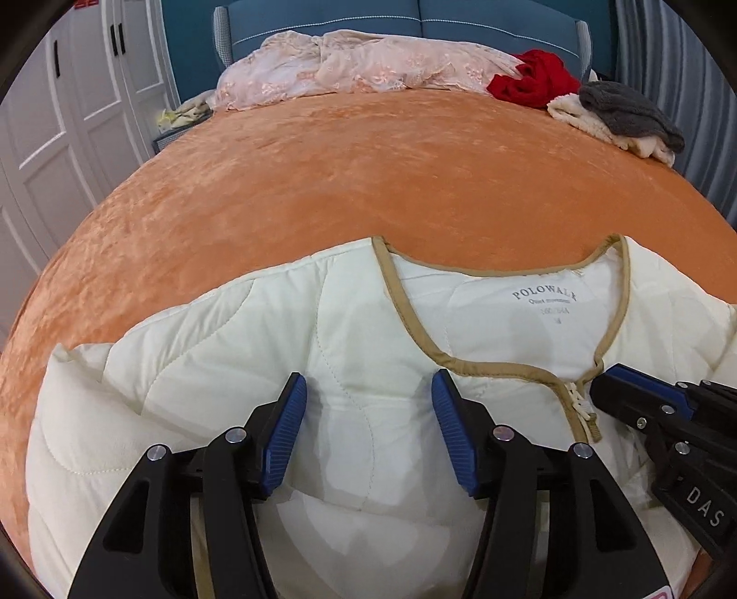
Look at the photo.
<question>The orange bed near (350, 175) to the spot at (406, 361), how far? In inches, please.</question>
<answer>7.7 inches.</answer>
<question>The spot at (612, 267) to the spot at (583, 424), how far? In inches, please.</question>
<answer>5.0 inches.</answer>
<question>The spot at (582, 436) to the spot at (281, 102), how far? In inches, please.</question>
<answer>38.7 inches.</answer>
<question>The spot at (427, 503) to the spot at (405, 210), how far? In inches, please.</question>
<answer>7.2 inches.</answer>
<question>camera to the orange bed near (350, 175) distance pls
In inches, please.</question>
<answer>9.6 inches.</answer>
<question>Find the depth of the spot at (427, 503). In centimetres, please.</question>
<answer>8.4 centimetres.</answer>
